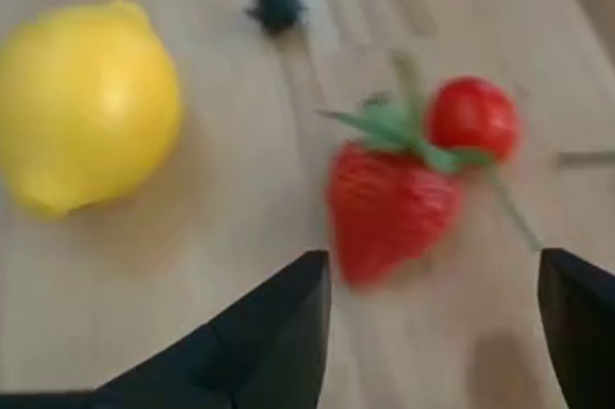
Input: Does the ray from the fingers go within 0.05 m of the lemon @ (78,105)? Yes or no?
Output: no
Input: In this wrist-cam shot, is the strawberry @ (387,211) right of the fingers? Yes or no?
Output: no
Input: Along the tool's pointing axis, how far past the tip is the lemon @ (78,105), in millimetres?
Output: 26 mm more.
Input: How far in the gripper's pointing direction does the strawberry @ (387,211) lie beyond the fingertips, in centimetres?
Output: Roughly 2.1 cm.
